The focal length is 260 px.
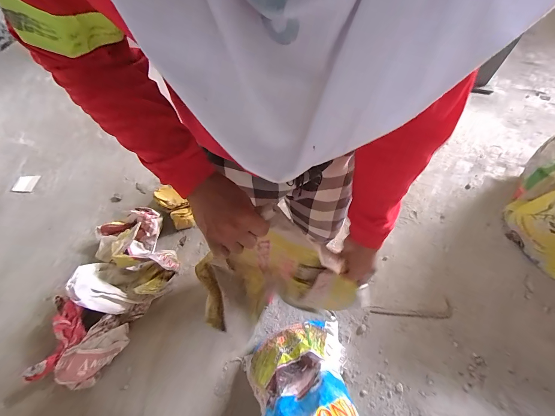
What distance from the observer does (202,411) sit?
0.927 m

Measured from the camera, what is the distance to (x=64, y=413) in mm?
908

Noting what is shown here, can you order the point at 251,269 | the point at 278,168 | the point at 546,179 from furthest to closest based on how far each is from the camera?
the point at 546,179
the point at 251,269
the point at 278,168

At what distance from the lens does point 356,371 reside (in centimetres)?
95.3

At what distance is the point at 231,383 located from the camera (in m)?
0.953

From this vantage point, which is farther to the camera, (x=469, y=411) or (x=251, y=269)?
(x=469, y=411)

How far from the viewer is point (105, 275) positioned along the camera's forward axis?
105.1cm

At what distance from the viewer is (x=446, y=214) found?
1.273m

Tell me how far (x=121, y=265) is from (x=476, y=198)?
66.52 inches

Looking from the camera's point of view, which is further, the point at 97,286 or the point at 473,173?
the point at 473,173

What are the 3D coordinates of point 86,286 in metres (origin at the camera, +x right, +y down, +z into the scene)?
(-0.722, 0.295, 0.983)

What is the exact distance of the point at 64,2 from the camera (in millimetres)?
226

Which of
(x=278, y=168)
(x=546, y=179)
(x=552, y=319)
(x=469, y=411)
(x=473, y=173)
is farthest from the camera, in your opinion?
(x=473, y=173)

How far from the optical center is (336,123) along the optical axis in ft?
0.704

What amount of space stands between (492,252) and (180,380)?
1410 millimetres

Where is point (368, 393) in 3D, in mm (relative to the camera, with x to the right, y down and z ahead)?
(323, 659, 922)

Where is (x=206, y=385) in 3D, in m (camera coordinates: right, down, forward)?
(-0.262, 0.656, 0.960)

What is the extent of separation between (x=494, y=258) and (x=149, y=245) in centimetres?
154.3

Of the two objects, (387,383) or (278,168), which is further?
(387,383)

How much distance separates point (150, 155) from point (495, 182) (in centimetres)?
162.2

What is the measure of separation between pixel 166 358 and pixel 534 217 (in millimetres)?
1552

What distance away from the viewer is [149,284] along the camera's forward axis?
1030 millimetres

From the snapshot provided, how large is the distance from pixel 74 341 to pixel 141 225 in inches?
18.84
